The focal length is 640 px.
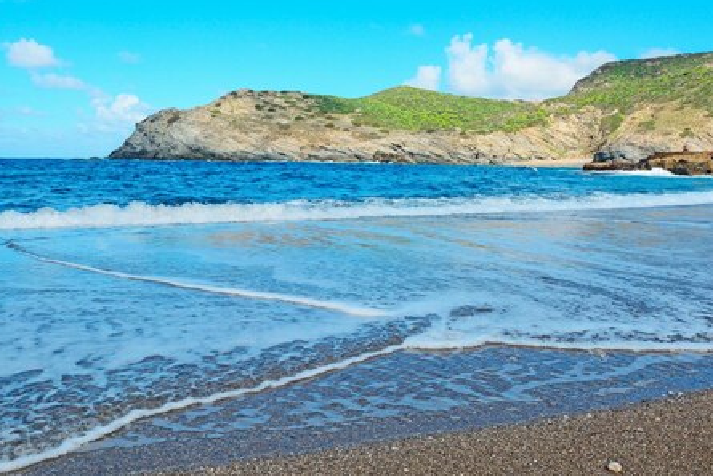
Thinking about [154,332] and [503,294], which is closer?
[154,332]

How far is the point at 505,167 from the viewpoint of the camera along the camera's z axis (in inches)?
3015

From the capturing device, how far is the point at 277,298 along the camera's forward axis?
713cm

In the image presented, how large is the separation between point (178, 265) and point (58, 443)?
6083 millimetres

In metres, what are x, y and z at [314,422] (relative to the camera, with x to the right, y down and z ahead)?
(-0.25, 1.11, 3.87)

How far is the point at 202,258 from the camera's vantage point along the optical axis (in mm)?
10102

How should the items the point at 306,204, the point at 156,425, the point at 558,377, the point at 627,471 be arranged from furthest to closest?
the point at 306,204
the point at 558,377
the point at 156,425
the point at 627,471

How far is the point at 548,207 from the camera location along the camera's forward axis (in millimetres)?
23128

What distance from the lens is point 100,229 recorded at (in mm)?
15126

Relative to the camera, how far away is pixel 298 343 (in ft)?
17.9

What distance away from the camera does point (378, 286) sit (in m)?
7.89

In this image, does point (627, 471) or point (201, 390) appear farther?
point (201, 390)

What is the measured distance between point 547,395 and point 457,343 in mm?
1232

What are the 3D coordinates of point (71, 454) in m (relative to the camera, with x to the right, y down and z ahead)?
(-1.52, 1.15, 3.40)

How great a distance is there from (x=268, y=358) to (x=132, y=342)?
128 cm

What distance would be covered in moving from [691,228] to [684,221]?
1.98 metres

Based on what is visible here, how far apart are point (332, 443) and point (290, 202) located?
1844cm

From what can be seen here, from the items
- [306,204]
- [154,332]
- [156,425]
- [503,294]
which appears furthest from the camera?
[306,204]

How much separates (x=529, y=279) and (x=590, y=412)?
14.7ft

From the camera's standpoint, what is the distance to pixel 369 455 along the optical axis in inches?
132

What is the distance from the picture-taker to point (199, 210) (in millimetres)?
18269

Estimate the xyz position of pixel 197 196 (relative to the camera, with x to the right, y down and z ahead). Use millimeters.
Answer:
(-6044, -1587, 24215)

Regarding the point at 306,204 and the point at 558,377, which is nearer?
the point at 558,377
